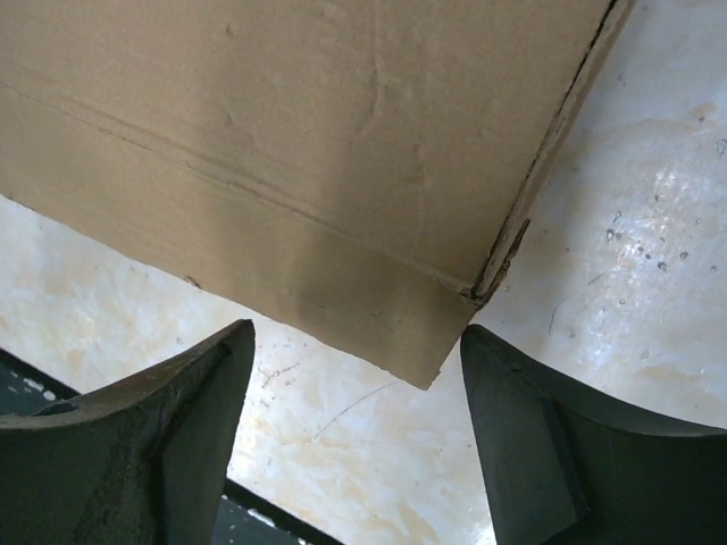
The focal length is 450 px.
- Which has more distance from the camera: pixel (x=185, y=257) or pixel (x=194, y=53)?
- Pixel (x=185, y=257).
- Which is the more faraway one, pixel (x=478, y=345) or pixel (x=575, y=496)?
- Pixel (x=478, y=345).
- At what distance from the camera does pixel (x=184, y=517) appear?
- Roughly 9.0 centimeters.
